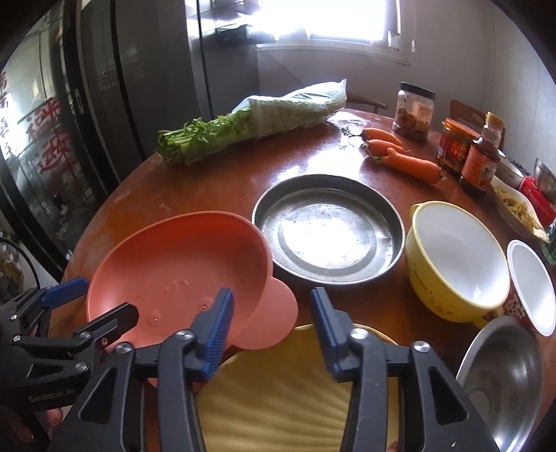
Please tell me the depth of the round stainless-steel pan at (327, 229) as seen from the camera. Use metres.
=> 0.204 m
How far does the yellow scallop-shaped plate at (278, 400) lie from the point of view of this shot? Use metres.
=> 0.101 m
Is the salmon-pink bear-shaped plastic plate at (181, 271) in front of the point at (369, 212), as seen from the camera?
=> Yes
Depth estimate for the point at (260, 241), please. Use metres.
=> 0.154 m
